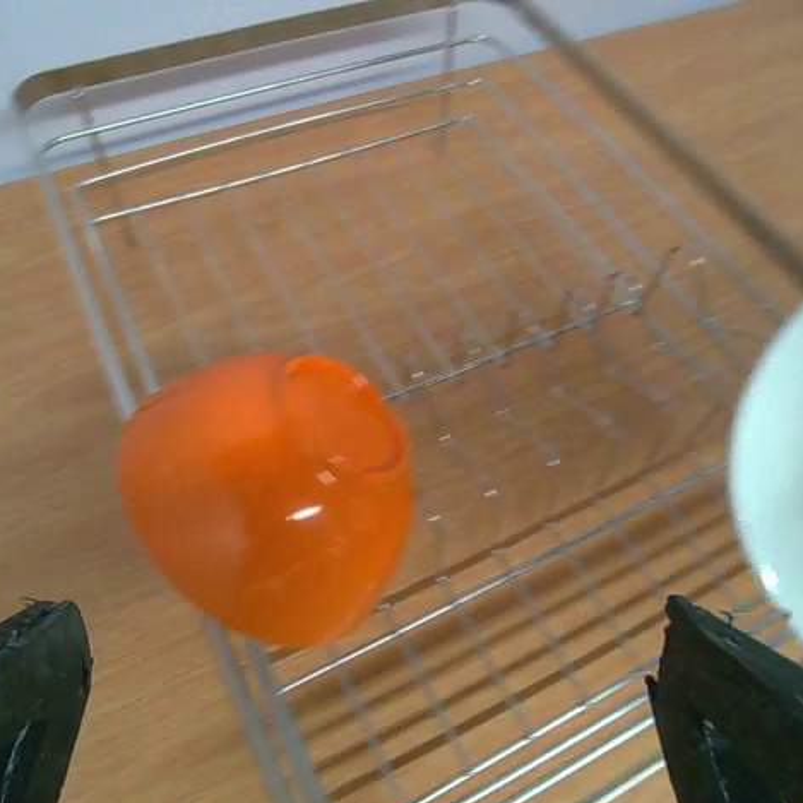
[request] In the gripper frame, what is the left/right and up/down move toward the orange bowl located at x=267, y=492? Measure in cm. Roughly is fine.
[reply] Left: 3 centimetres and down: 4 centimetres
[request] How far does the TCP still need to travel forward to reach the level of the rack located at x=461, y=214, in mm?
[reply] Approximately 408 millimetres
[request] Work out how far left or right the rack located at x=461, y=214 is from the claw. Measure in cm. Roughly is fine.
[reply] Right: 6 centimetres
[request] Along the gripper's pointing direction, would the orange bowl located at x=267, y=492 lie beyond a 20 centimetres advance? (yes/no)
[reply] No
